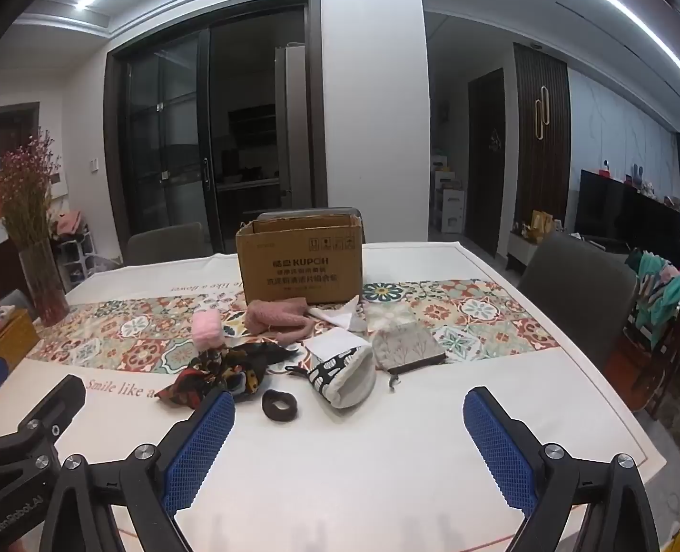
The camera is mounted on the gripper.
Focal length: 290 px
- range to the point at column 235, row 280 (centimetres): 72
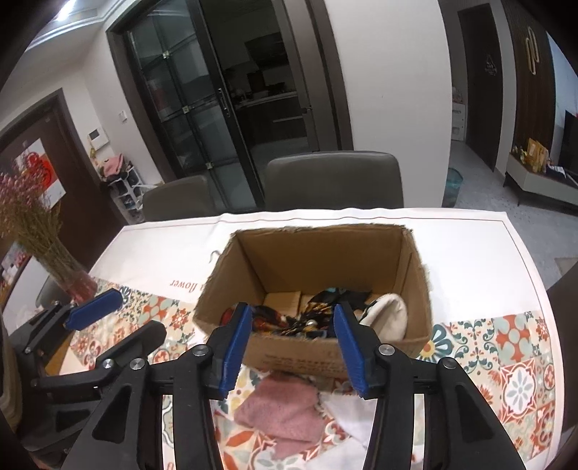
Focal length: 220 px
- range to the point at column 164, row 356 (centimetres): 34
